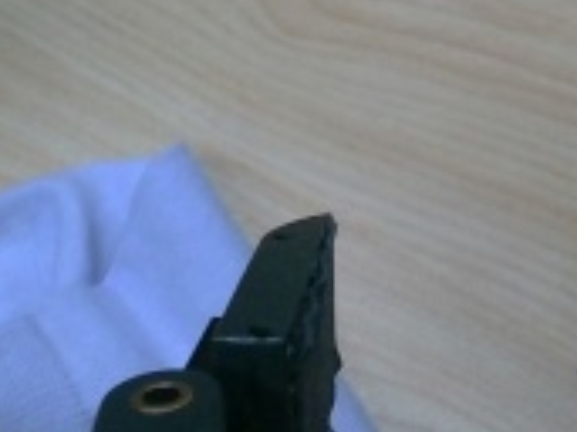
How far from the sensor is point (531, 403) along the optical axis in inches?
6.10

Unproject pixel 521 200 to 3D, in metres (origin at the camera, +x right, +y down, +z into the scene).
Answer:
(0.061, -0.004, 0.185)

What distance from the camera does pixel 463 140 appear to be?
0.200 meters

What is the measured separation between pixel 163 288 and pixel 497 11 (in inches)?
5.28

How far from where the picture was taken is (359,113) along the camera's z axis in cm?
21.0

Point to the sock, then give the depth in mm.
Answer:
(75, 312), 173 mm

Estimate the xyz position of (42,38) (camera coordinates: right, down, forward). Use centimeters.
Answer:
(-7.6, -5.6, 24.6)

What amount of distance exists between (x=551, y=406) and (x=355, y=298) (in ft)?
0.170

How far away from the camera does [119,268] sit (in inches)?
7.27

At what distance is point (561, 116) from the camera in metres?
0.199

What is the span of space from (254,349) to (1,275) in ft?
0.445

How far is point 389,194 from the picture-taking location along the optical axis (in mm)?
193

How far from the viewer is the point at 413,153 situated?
19.9cm

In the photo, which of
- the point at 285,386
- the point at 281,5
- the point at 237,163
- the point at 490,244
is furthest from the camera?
the point at 281,5

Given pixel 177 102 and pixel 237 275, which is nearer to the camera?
pixel 237 275

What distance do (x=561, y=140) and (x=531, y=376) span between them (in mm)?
71

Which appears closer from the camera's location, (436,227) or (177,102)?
(436,227)

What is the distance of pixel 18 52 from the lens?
244 millimetres
